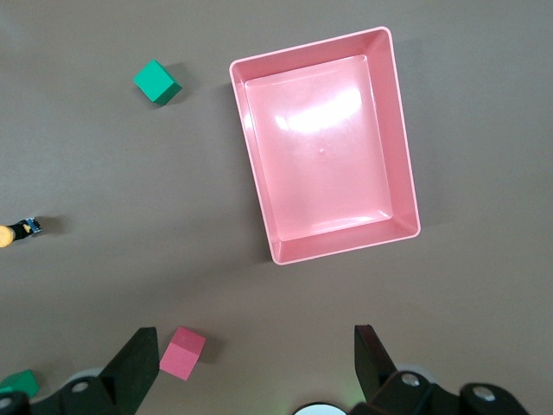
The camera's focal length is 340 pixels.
Of the two, the point at (493, 311) and the green cube @ (156, 82), which is closest to the camera? green cube @ (156, 82)
Check whether the distance from the camera to the red cube @ (182, 353) is below 300 millimeters. No.
Of the point at (454, 373) and the point at (43, 86), which lies nearer to the camera? point at (43, 86)
Estimate the real-world distance between the green cube @ (156, 82) and the tray @ (260, 181). (Unit: mm) Leave out the unit. 233
What's the z-distance of the tray @ (260, 181) from the camera, in mm? Leave out the unit. 550
If I'm looking through this camera, how far away is the point at (165, 365), in mm? Leave out the unit. 620
Say the depth of the point at (150, 101). (Unit: mm) Leave out the unit. 592
Give me the depth of the point at (323, 191). (Unit: mm) Leave out the unit. 616
